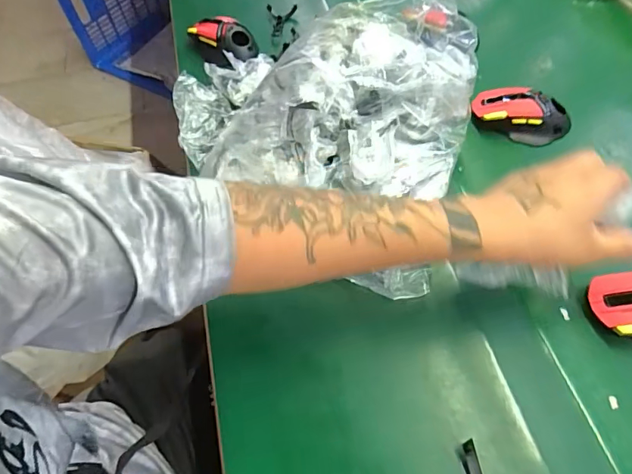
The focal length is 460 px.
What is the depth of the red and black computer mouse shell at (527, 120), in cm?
55.7
